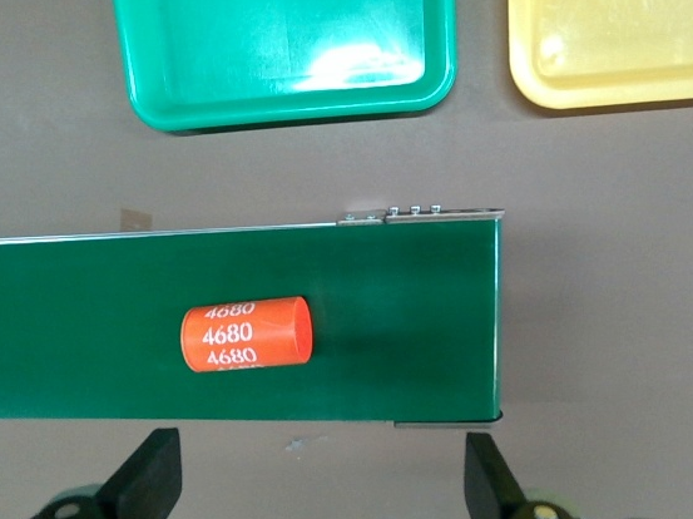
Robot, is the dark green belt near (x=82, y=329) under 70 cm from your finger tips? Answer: yes
